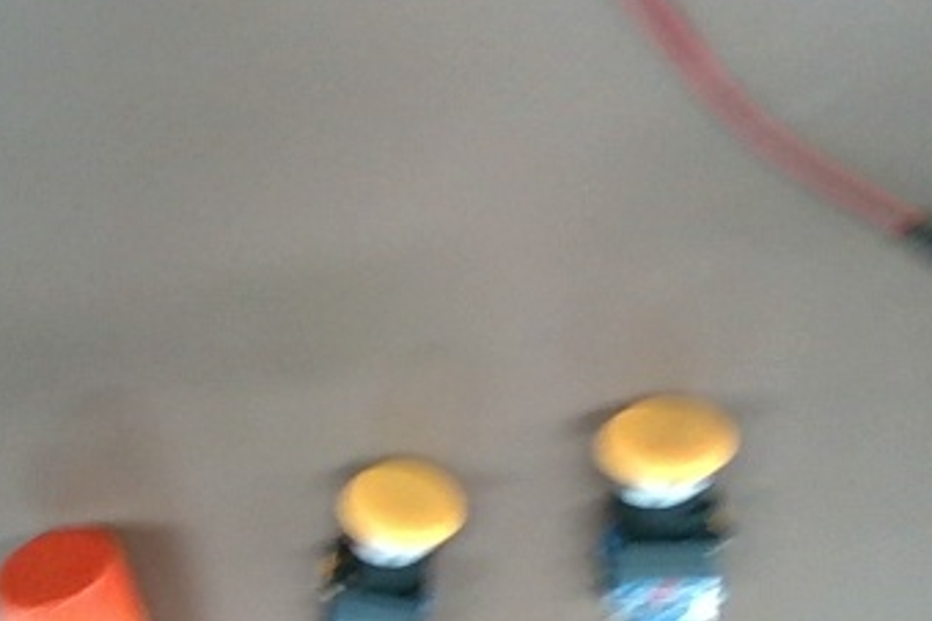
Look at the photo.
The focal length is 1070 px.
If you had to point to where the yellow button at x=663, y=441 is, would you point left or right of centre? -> right
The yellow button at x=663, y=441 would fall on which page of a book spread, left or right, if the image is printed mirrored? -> left
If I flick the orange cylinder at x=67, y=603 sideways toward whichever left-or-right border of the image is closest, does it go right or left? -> left
